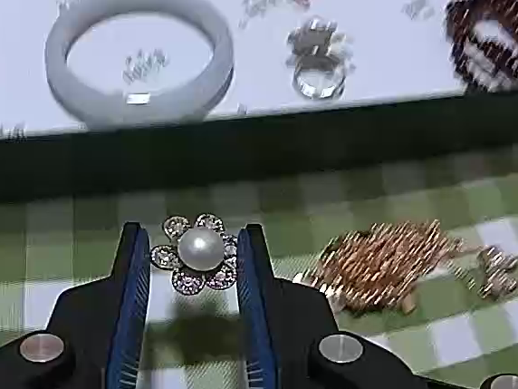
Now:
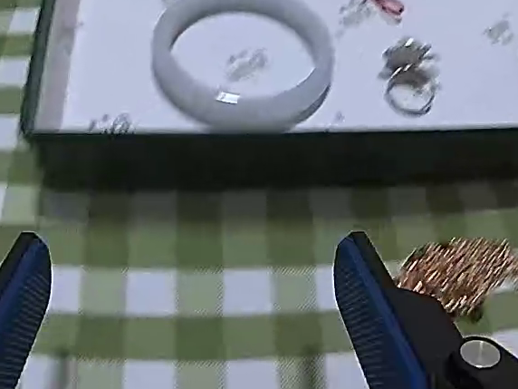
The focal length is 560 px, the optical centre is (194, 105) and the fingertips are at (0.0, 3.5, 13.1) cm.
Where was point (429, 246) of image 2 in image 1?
[347, 235]
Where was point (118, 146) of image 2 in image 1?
[3, 153]
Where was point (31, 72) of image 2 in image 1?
out of view
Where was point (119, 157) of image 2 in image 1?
[7, 165]
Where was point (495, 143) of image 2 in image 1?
[411, 118]
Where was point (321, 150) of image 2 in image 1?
[217, 141]
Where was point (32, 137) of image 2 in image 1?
out of view
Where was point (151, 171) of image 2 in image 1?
[43, 178]
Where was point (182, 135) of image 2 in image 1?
[66, 136]
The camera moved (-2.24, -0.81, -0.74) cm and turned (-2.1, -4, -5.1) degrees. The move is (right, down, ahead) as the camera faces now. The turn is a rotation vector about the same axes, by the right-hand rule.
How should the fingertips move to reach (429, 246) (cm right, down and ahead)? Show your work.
In image 1: (347, 235)
Lens distortion: too large to triangulate
Estimated depth ≈ 16.9 cm
Right of the camera ≈ 7.8 cm
Down from the camera ≈ 4.7 cm
From the fingertips = (right, down, depth) - fingertips = (7.8, 4.7, 16.9) - (0.0, 3.5, 13.1) = (7.8, 1.2, 3.8) cm
Between the fingers? no
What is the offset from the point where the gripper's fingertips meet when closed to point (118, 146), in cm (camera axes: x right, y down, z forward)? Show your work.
In image 1: (3, 153)
Lens distortion: too large to triangulate
Estimated depth ≈ 15.6 cm
Right of the camera = (x - centre x) * depth / focal length = (118 - 194) * 15.6 / 560 = -2.1 cm
Down from the camera = (y - centre y) * depth / focal length = (146 - 105) * 15.6 / 560 = 1.1 cm
From the fingertips = (right, down, depth) - fingertips = (-2.1, 1.1, 15.6) - (0.0, 3.5, 13.1) = (-2.1, -2.4, 2.5) cm
Between the fingers? no
